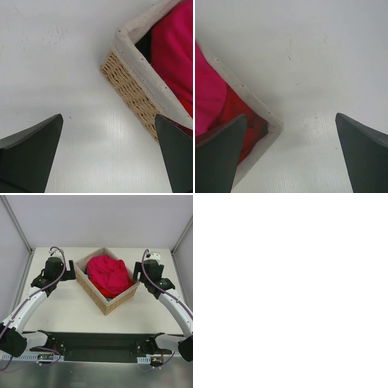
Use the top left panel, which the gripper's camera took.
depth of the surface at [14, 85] 361 millimeters
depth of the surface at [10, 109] 355 millimeters
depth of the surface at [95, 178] 348 millimeters
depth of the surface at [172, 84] 249 millimeters
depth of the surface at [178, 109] 197 millimeters
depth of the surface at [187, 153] 83 millimeters
